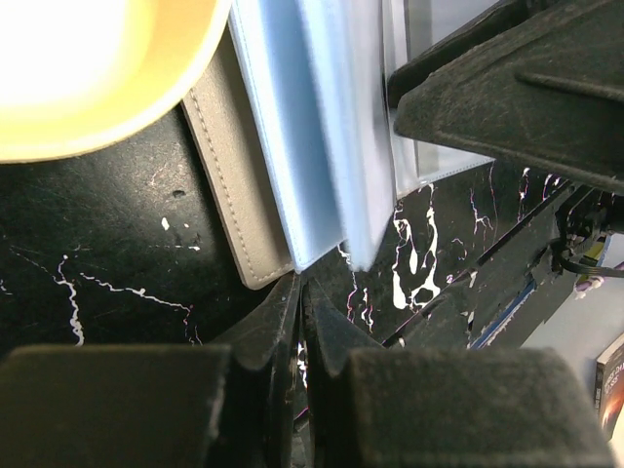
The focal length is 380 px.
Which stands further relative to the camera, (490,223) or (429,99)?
(490,223)

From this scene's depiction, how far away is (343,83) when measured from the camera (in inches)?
4.75

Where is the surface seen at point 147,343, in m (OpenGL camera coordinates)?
(-0.051, -0.035, -0.124)

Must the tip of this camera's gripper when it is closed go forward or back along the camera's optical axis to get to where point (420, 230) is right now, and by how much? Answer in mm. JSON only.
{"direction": "forward", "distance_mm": 51}

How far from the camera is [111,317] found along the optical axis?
0.115 metres

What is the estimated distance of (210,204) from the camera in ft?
0.409

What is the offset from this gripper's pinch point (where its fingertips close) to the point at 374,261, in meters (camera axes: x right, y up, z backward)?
(0.035, 0.007, -0.035)

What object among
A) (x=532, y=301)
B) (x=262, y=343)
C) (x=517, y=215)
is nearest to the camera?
(x=262, y=343)

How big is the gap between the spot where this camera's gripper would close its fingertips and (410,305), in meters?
0.090

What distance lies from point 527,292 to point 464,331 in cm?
9.1

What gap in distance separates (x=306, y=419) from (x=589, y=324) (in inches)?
17.68

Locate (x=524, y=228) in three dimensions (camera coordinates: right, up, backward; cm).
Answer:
(16.3, 0.6, -28.1)

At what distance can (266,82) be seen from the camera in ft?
0.364

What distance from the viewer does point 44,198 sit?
0.097 m

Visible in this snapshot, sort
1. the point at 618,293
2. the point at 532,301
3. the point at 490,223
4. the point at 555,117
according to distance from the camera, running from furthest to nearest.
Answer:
the point at 618,293, the point at 532,301, the point at 490,223, the point at 555,117

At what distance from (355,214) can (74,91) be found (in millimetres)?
91

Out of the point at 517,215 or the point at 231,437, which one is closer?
the point at 231,437

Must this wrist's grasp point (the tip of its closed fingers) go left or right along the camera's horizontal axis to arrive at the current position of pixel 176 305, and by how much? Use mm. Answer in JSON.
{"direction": "left", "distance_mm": 41}

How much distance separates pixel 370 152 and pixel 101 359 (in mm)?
123

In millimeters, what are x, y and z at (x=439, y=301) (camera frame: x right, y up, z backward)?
(82, -40, -233)

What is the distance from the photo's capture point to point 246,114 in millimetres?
121

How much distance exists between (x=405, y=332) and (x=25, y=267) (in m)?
0.184

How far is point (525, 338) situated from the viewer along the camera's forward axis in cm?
33.7

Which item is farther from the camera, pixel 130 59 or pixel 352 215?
pixel 352 215

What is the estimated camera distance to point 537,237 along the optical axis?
0.302 metres

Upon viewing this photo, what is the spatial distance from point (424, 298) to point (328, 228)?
107 mm

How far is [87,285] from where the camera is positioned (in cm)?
10.8
